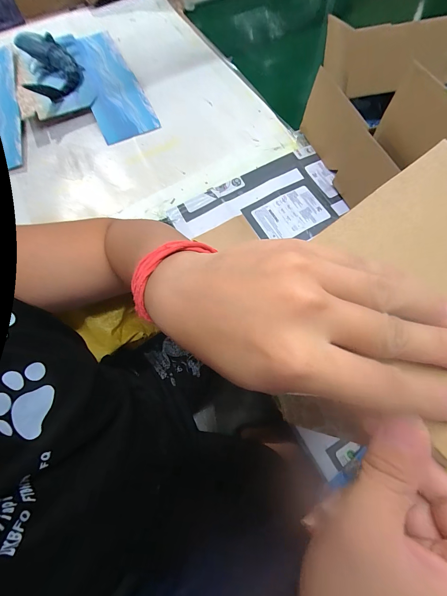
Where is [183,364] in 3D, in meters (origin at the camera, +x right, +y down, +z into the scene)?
(-0.091, 0.149, 0.634)

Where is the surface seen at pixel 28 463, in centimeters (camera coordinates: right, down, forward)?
(-14.5, 12.3, 20.8)

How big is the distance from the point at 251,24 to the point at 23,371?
4.626 feet

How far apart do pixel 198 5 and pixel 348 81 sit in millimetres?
749

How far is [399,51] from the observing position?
1.607ft

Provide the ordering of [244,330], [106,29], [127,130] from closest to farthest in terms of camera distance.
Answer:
1. [244,330]
2. [127,130]
3. [106,29]

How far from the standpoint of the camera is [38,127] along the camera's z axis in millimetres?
673

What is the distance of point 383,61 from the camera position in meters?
0.509

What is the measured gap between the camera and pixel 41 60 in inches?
28.75

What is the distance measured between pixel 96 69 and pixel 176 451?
925mm

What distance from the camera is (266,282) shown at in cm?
12.2

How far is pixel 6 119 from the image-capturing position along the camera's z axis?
66.0 centimetres

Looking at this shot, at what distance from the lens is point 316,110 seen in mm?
568

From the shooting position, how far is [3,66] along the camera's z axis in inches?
28.82

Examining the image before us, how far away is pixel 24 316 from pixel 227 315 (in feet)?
0.746

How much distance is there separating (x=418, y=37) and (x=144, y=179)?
0.534 metres

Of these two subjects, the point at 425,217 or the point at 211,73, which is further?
the point at 211,73

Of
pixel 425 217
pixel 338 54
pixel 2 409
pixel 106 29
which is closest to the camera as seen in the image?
pixel 425 217

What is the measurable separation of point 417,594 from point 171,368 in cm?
54.7

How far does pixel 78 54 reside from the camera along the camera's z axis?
2.513 ft

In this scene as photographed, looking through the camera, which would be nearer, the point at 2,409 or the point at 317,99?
the point at 2,409

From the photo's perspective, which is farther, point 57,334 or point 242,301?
point 57,334

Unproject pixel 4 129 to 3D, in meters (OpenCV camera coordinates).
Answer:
(-0.504, -0.388, 0.648)
